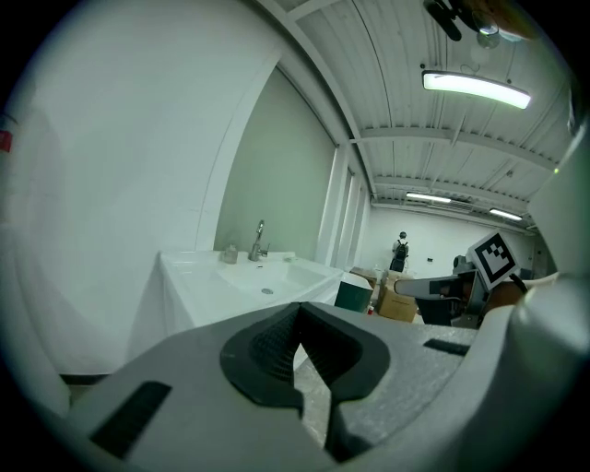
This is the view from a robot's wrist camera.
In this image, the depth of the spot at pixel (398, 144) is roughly one hundred ninety-nine centimetres.
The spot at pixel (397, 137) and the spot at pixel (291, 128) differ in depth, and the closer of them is the spot at pixel (291, 128).
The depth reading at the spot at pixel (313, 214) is one hundred eighty-five centimetres.
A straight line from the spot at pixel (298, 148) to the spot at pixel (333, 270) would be one hundred twenty-seven centimetres long.
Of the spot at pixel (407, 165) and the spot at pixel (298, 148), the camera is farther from the spot at pixel (407, 165).
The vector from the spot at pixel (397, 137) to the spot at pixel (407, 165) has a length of one hundred twenty-six centimetres.
